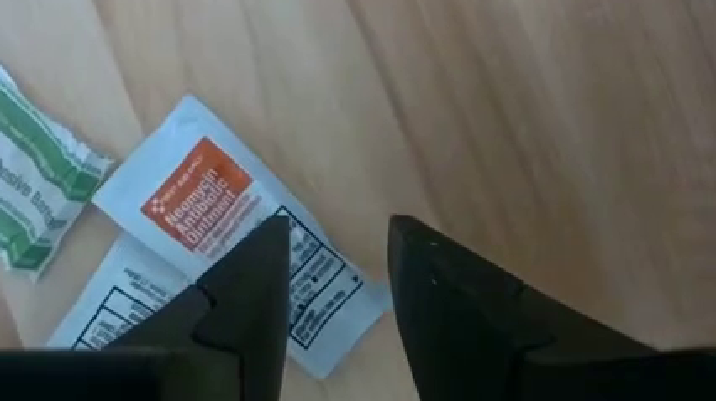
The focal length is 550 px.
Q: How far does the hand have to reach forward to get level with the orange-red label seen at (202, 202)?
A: 13 millimetres
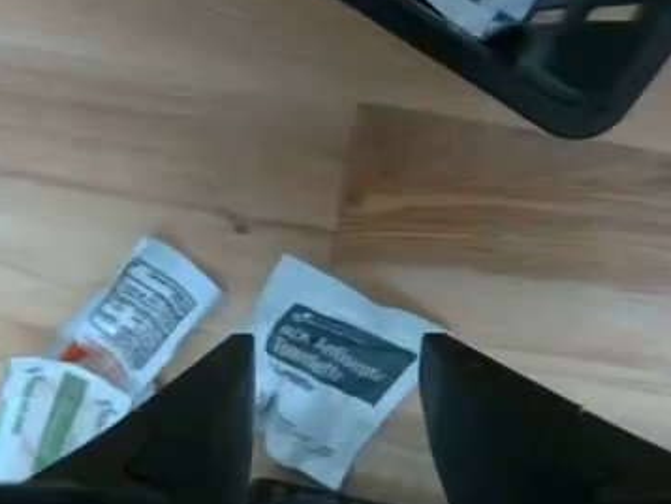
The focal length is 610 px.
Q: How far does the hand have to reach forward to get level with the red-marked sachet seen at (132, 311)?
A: 52 millimetres
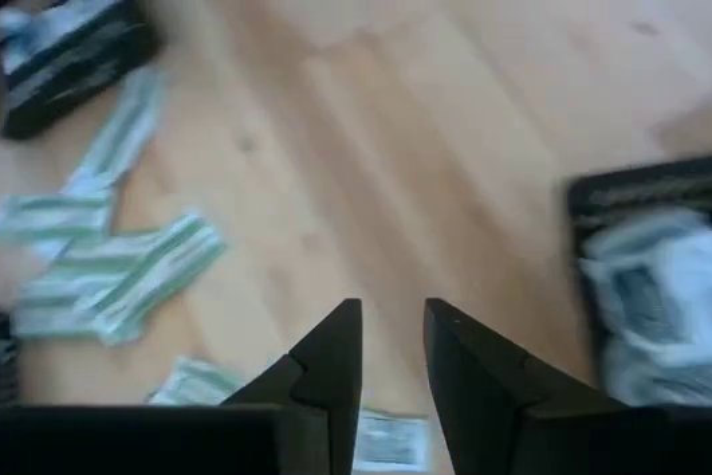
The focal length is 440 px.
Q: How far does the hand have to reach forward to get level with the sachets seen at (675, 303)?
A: 52 millimetres
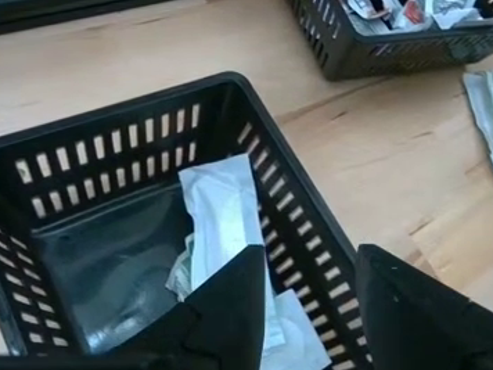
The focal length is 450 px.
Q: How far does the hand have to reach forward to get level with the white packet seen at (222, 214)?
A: 80 millimetres
